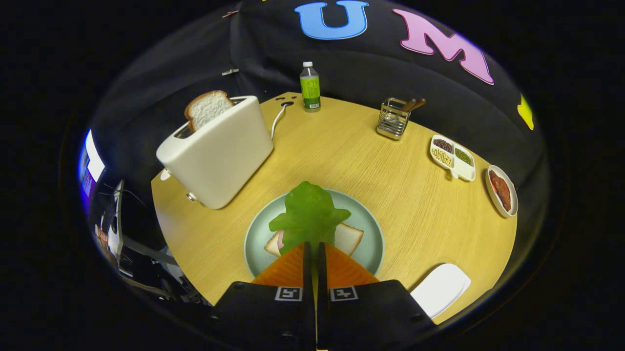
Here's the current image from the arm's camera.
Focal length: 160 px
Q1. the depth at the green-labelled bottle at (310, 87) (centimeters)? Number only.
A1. 42.4

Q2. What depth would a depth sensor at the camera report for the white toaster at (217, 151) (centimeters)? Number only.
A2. 21.7

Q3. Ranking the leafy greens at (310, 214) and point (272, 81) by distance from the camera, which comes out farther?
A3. point (272, 81)

